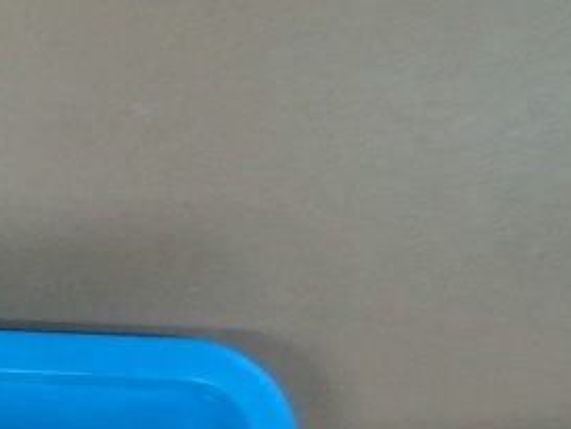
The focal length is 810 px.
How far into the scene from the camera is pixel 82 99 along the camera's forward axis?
287 millimetres

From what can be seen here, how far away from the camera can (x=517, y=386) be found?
11.73 inches

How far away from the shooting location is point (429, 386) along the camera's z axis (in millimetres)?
296

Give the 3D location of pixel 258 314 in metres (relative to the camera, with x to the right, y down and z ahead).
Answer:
(-0.010, 0.037, 0.292)

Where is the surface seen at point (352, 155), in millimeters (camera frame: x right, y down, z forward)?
(23, -20, 293)

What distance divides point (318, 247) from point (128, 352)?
79 millimetres

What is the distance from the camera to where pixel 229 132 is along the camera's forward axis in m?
0.290

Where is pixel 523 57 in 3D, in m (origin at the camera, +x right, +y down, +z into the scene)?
(0.080, -0.052, 0.296)

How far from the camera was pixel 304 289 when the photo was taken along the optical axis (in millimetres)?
293

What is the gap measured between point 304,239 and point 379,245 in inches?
1.05

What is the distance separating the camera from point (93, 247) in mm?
288

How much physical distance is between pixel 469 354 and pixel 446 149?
0.241ft

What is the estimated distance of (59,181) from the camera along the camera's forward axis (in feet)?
0.942

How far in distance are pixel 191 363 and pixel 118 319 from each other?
0.146ft

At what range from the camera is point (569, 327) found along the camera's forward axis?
299 mm

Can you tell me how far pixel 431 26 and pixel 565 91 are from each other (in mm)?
51

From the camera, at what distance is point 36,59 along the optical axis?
0.286 metres

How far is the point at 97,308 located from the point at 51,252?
0.086ft
